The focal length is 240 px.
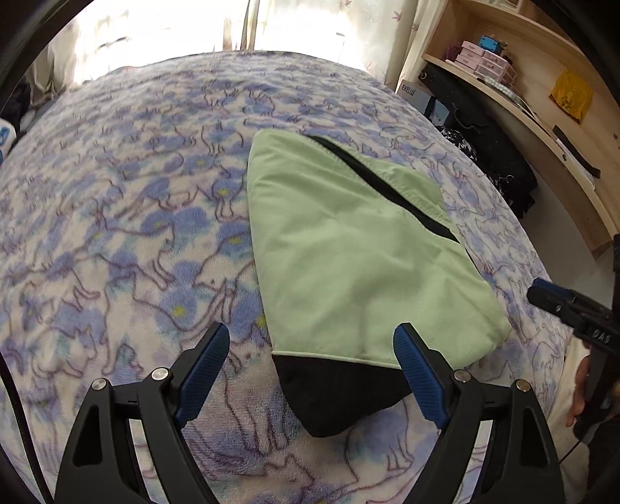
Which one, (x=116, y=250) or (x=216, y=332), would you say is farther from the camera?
(x=116, y=250)

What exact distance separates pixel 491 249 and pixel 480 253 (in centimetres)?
5.3

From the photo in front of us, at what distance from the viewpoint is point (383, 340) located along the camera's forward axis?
167mm

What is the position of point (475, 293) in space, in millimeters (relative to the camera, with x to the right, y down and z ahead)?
(194, 35, 228)

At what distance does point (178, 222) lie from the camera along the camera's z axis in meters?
0.237

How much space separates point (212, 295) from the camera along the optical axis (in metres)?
0.205

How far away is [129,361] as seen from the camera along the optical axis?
0.149m

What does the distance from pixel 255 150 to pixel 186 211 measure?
10.7cm

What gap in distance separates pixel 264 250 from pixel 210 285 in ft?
0.214

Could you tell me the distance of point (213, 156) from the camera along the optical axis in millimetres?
306

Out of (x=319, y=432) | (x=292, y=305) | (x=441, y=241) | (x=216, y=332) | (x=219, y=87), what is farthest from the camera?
(x=219, y=87)

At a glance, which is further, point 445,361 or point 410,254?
point 410,254

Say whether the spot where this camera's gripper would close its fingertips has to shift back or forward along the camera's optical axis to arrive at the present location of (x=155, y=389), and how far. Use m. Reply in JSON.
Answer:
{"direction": "back", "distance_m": 0.071}

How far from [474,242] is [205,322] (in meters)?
0.403

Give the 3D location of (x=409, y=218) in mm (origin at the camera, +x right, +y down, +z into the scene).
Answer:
(128, -58, 281)

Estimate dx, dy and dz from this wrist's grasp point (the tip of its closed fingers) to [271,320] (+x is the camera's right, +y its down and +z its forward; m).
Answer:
(-0.027, 0.007, 0.041)

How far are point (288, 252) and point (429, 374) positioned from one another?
0.139 m

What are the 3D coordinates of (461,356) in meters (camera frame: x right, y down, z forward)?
(0.147, 0.089, 0.183)

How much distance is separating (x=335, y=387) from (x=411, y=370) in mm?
69

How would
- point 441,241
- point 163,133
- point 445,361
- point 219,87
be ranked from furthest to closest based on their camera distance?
point 219,87, point 163,133, point 441,241, point 445,361

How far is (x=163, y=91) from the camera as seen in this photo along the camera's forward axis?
390 mm

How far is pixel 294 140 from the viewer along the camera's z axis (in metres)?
0.269

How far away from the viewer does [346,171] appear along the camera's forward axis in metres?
0.287

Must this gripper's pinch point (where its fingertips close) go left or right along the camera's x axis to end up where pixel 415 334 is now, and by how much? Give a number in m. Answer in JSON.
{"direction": "right", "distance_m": 0.050}

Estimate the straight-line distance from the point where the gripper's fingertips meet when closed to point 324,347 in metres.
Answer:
0.034

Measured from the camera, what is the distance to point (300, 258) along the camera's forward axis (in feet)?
0.604

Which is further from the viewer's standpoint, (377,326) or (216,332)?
(377,326)
